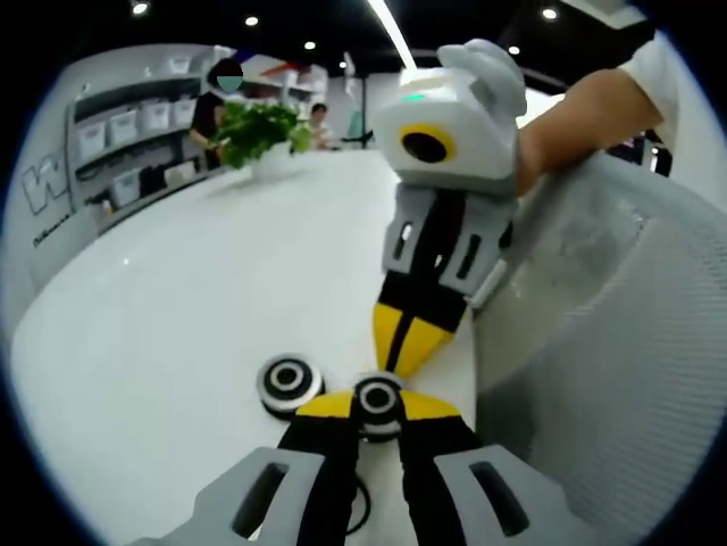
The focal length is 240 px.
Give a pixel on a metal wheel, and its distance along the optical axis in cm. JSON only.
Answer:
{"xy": [377, 396], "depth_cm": 12.5}

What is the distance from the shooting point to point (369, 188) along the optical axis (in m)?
0.58

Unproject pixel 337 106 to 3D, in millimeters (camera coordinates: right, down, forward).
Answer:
(-693, -3492, 3963)

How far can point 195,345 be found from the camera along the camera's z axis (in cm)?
16.5

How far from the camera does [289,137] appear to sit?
63.6cm

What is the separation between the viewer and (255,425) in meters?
0.12

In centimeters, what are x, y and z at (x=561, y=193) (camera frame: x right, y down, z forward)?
(18.2, -8.1, 16.8)

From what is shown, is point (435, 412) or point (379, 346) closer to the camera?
point (435, 412)

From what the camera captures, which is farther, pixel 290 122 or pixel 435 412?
pixel 290 122

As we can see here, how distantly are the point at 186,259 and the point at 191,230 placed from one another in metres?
0.15

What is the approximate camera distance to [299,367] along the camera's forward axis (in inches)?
5.35

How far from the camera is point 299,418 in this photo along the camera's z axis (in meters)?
0.07

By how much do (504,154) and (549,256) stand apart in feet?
0.43

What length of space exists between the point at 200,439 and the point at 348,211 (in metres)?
0.41

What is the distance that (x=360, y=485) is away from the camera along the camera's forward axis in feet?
0.31

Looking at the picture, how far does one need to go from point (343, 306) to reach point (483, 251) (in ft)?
0.44

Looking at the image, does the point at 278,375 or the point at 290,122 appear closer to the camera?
the point at 278,375

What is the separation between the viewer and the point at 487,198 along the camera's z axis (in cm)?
12.3
